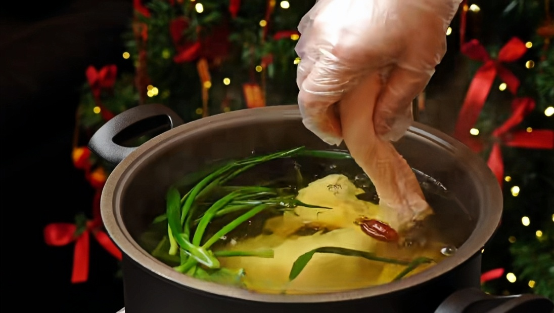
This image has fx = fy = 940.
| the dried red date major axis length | 0.032 m |
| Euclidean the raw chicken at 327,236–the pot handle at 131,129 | 0.204 m |
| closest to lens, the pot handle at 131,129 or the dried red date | The dried red date |
